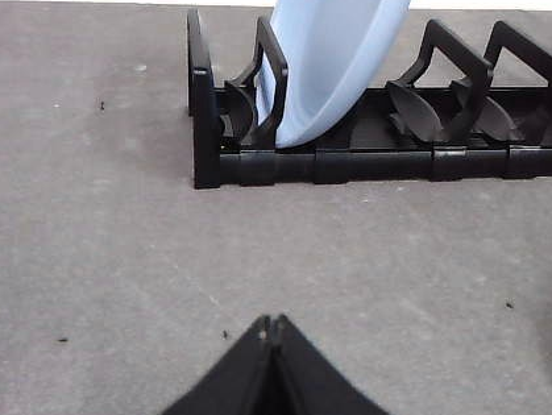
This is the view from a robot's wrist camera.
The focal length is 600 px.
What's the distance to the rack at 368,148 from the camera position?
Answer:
Close to 15.9in.
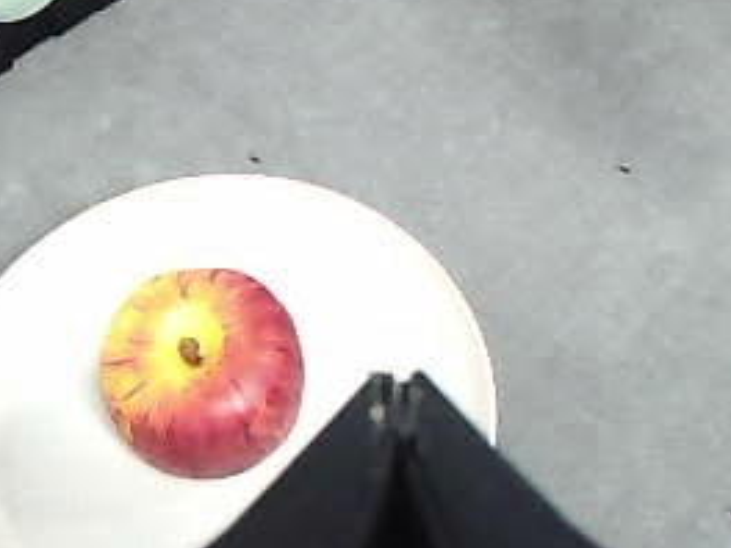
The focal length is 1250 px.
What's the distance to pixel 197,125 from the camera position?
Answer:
Close to 22.3in.
